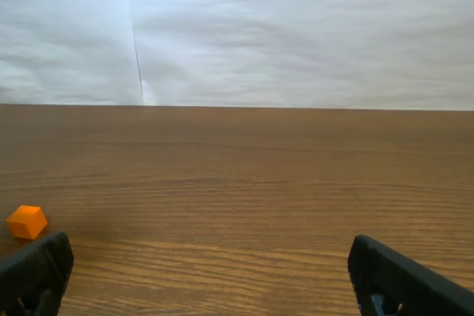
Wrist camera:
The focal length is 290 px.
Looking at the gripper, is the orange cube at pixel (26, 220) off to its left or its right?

Left

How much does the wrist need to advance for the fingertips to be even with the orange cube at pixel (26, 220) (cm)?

15 cm

